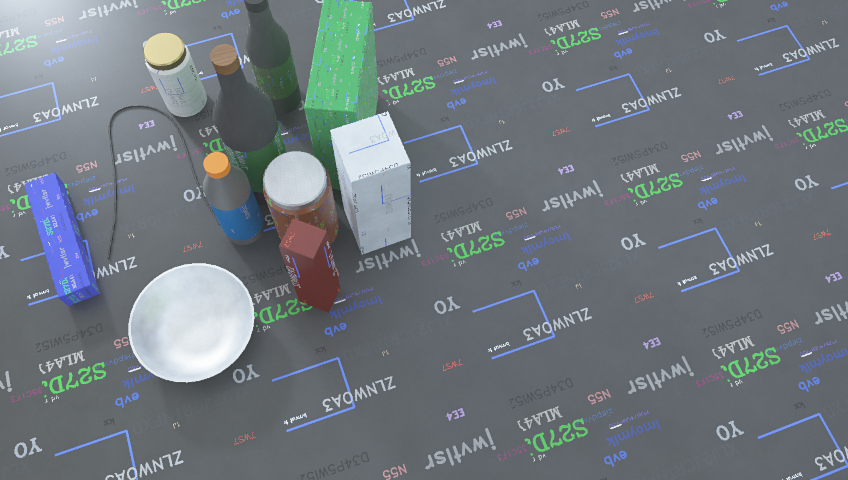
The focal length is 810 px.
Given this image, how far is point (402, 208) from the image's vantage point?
1.059 m

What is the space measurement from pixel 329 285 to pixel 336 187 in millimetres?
183

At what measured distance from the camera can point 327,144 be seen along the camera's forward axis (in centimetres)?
106.8

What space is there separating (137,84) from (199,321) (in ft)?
1.342

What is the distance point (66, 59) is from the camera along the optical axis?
1.272 meters

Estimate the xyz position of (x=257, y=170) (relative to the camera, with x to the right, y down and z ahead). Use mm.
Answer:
(-221, -92, 1079)

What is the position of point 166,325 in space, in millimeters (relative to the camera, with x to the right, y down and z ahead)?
(-346, 115, 1092)

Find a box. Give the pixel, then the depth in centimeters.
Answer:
[374, 181], 96.5 centimeters

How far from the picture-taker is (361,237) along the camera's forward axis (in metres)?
1.091

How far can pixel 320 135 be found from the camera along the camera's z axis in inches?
41.30

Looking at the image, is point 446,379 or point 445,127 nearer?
point 446,379

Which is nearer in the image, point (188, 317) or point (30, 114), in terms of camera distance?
point (188, 317)

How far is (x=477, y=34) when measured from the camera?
1.301 m

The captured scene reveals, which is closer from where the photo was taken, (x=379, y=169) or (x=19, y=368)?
(x=379, y=169)

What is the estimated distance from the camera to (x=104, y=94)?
4.089ft

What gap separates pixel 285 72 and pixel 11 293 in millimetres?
483

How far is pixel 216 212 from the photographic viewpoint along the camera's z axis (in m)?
1.063

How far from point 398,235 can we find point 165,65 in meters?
0.395
